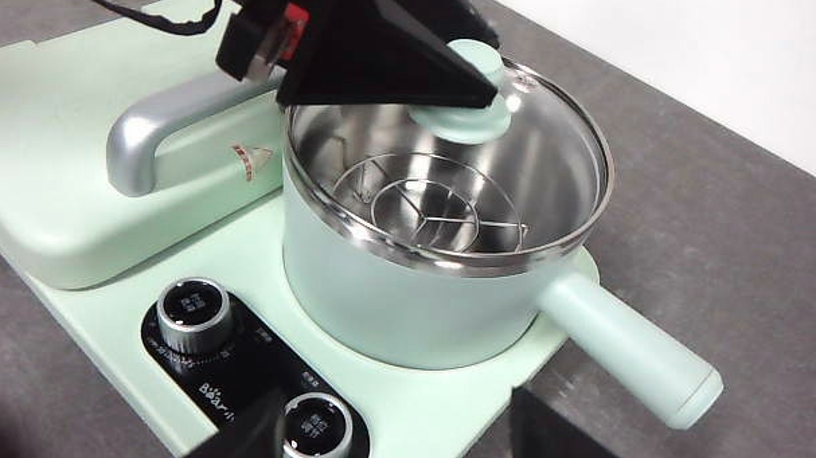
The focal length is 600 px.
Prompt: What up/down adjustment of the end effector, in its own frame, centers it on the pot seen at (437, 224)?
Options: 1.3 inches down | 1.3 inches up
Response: 1.3 inches down

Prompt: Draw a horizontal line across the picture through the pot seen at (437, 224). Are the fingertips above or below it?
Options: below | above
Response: below

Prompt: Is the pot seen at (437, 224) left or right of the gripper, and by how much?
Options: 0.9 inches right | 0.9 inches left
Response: 0.9 inches right

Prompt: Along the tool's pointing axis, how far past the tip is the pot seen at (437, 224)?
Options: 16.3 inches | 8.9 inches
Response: 8.9 inches

